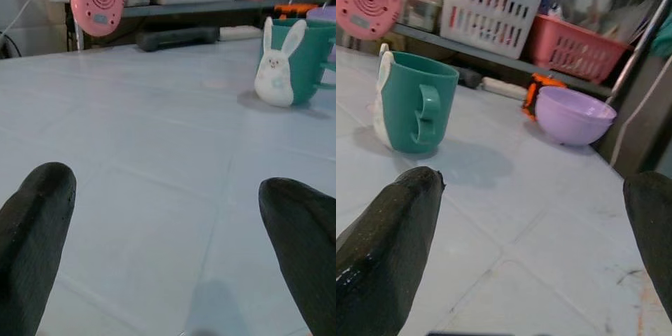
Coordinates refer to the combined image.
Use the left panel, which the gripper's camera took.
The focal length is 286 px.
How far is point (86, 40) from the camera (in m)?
0.69
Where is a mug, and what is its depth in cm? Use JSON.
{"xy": [295, 61], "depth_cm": 31.6}
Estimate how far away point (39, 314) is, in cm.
7.2
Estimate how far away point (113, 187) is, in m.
0.23
